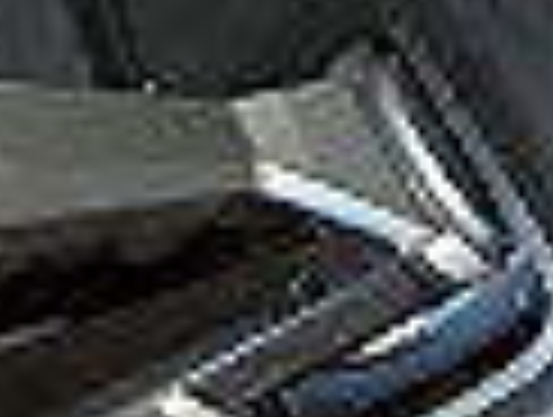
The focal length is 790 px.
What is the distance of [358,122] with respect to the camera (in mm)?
310

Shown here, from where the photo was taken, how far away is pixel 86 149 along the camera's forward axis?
193 millimetres

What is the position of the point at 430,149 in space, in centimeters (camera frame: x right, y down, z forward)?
(6.6, -2.5, 33.0)

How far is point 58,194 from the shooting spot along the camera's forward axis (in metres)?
0.182

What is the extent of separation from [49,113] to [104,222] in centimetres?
3.3

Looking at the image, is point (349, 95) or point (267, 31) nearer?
point (349, 95)

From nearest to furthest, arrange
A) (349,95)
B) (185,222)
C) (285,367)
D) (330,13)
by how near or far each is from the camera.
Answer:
(185,222) < (349,95) < (285,367) < (330,13)

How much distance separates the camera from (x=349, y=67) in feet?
1.151

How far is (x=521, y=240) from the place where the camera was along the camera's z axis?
1.172ft

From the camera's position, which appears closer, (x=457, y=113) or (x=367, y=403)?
(x=457, y=113)

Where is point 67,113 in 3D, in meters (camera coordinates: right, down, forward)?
(-0.048, -0.023, 0.193)

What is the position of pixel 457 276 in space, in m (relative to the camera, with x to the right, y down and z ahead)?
(0.080, 0.030, 0.342)

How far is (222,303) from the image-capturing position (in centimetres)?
21.9

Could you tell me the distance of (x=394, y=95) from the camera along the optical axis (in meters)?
0.336

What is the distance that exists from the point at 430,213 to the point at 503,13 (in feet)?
0.441

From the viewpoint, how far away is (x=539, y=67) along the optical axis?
0.381 metres

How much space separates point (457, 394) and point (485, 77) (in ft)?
0.522

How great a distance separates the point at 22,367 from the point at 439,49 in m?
0.302

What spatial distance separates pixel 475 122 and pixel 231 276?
0.212 metres

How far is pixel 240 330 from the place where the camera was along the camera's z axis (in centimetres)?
22.5

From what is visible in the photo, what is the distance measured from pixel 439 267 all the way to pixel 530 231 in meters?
0.053

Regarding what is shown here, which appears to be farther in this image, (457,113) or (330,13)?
(330,13)

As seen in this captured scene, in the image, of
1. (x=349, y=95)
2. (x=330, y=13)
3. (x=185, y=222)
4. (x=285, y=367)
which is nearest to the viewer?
(x=185, y=222)
